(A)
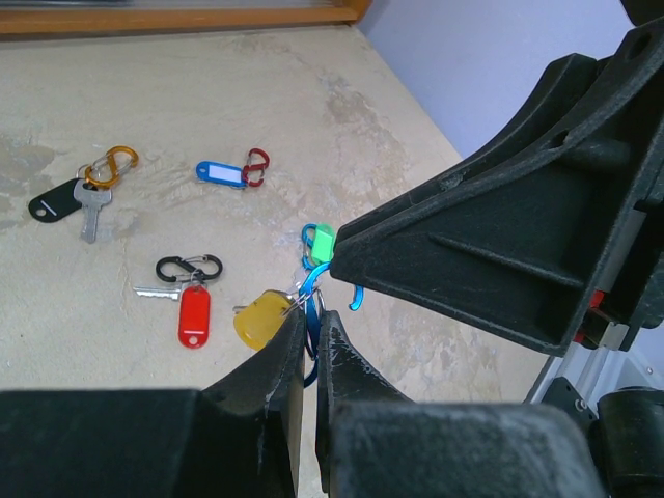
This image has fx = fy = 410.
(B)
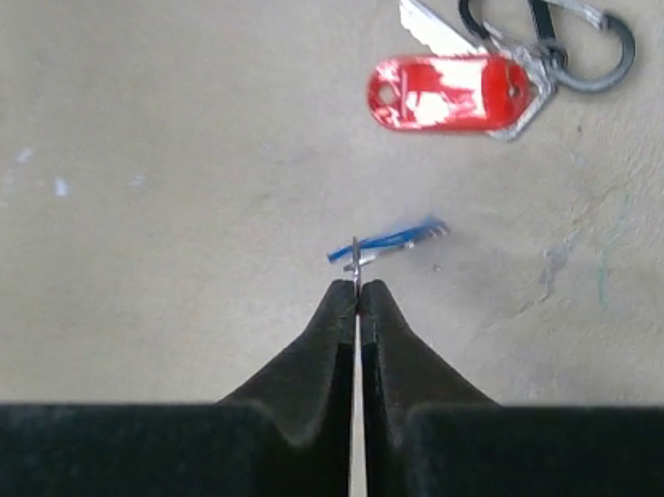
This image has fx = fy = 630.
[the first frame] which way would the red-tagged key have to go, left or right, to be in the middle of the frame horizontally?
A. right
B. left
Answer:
A. right
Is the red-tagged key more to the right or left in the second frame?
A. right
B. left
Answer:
A. right
